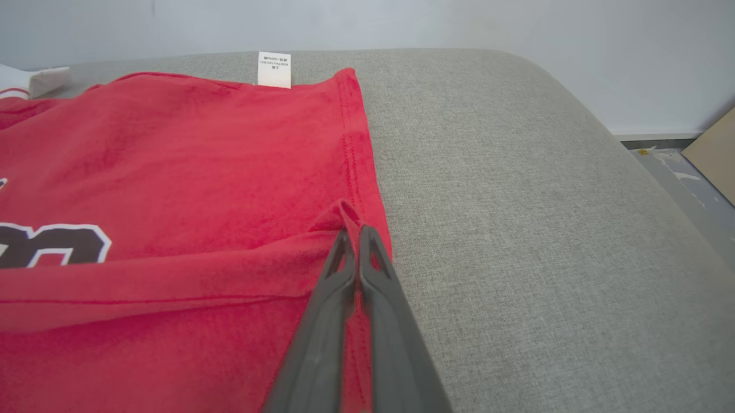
How long would a straight line from the garment to the cushion be?
a: 15.3 centimetres
b: 46.5 centimetres
c: 22.2 centimetres
d: 32.1 centimetres
c
Planning a pinch grasp: is the label narrower than the 3.8 centimetres finger gap?
a: No
b: Yes
b
whats closer to the camera the label or the cushion
a: the label
b: the cushion
b
How far is the garment from me, looking through this camera?
a: 17.5 centimetres
b: 31.1 centimetres
c: 55.2 centimetres
d: 9.9 centimetres
a
